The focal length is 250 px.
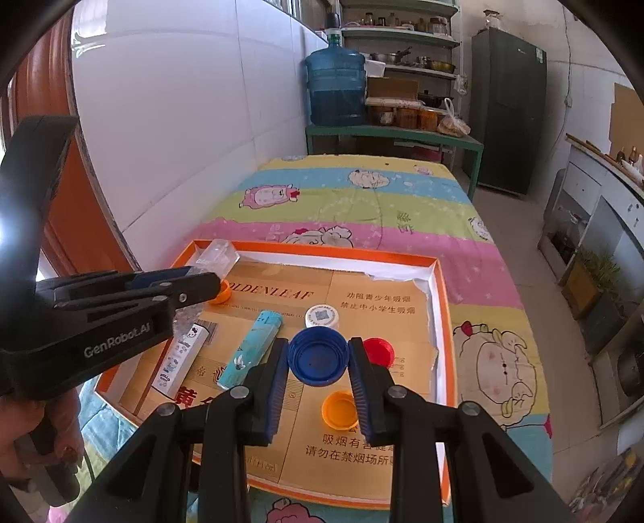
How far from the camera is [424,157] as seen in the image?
1473 mm

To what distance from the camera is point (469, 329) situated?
21.3 centimetres

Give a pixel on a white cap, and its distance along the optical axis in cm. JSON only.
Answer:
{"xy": [322, 316], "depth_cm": 21.5}

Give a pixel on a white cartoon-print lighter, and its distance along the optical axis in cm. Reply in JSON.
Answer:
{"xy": [181, 354], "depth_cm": 19.5}

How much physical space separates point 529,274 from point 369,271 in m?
1.257

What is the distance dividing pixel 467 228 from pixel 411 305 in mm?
209

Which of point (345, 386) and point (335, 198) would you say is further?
point (335, 198)

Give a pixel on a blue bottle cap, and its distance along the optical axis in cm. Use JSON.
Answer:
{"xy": [318, 358], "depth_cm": 11.9}

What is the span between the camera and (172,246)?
0.365 m

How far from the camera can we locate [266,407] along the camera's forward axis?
75mm

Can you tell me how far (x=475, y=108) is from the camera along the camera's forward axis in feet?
4.445

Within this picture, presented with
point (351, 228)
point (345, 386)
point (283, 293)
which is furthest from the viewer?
point (351, 228)

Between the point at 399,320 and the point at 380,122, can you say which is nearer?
the point at 399,320

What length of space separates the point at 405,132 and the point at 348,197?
0.744 m

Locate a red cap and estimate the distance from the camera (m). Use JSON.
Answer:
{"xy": [378, 350], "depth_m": 0.191}

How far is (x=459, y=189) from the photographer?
1.480 ft

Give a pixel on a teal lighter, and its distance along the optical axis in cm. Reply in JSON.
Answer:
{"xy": [252, 348], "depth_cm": 19.8}

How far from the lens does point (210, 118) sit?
15.17 inches

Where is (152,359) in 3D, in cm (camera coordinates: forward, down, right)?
(20.4, 8.2, -17.4)

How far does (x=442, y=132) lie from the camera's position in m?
0.863

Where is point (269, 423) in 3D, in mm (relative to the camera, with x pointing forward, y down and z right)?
(70, 46, -17)

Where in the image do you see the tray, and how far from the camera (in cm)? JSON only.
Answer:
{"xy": [334, 258], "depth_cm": 26.9}

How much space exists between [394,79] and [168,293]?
125.8cm
